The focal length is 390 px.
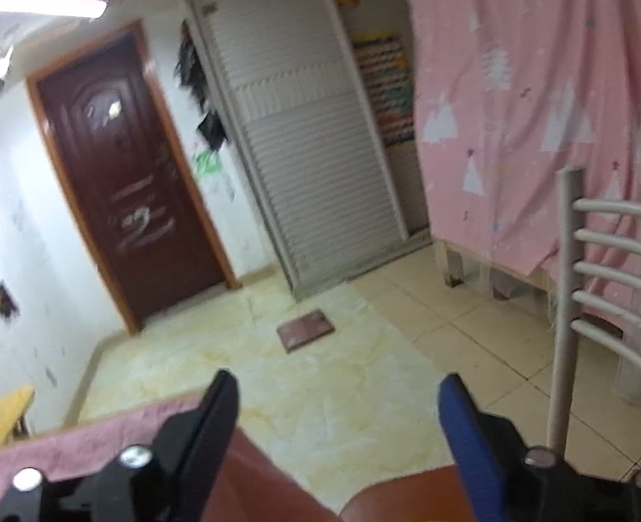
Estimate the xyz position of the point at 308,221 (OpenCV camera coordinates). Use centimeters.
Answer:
(-7.0, -21.8, 219.2)

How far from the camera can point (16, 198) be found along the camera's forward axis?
203.3 centimetres

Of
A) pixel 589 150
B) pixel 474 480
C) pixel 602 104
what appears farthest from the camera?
pixel 589 150

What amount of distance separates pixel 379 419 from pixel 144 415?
1.047 meters

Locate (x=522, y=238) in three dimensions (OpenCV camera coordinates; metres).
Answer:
(0.700, -0.087, 1.242)

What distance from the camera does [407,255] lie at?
7.818ft

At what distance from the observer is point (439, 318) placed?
167.0cm

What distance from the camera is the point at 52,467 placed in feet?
0.991

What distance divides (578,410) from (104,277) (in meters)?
2.805

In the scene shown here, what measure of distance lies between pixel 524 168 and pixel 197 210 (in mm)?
2073

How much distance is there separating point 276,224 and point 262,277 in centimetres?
77.6

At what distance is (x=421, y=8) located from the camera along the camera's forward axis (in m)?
1.408

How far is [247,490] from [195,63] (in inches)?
80.72

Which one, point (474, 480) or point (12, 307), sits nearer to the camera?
point (474, 480)

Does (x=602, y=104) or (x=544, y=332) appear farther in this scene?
(x=544, y=332)

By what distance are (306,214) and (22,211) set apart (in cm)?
194.0

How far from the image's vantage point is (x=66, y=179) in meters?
2.266

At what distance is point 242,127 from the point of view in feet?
6.426

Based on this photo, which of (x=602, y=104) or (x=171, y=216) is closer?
(x=602, y=104)

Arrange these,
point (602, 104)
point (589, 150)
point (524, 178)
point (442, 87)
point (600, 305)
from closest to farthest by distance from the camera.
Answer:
point (600, 305)
point (602, 104)
point (589, 150)
point (524, 178)
point (442, 87)

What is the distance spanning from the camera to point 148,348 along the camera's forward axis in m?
2.395

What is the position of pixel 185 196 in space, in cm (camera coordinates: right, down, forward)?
(-93.7, -45.1, 260.2)

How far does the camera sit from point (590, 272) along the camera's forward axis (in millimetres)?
340
